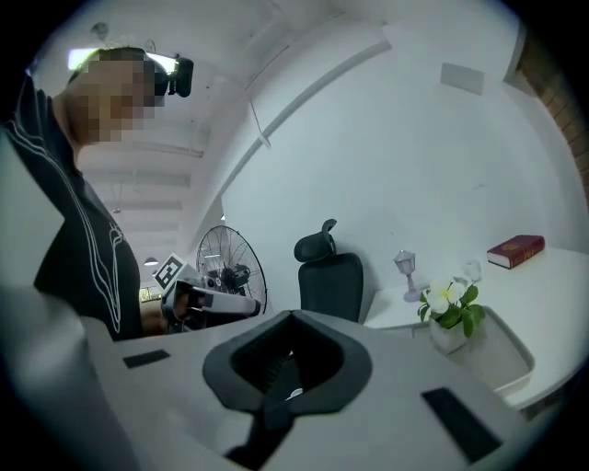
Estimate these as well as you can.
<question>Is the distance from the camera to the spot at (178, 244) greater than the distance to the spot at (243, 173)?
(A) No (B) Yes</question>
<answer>(B) Yes</answer>
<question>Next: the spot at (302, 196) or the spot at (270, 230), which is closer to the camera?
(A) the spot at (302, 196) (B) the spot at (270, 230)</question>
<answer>(A) the spot at (302, 196)</answer>
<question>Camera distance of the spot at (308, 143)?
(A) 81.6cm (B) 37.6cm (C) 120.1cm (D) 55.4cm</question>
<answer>(A) 81.6cm</answer>
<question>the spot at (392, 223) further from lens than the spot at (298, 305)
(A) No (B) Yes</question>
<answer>(A) No</answer>
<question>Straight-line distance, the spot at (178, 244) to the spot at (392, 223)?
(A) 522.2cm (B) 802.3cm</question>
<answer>(A) 522.2cm</answer>
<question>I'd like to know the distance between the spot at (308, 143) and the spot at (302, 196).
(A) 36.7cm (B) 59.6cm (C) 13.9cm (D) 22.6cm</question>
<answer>(A) 36.7cm</answer>
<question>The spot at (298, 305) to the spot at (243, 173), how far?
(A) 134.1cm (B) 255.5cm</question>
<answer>(A) 134.1cm</answer>
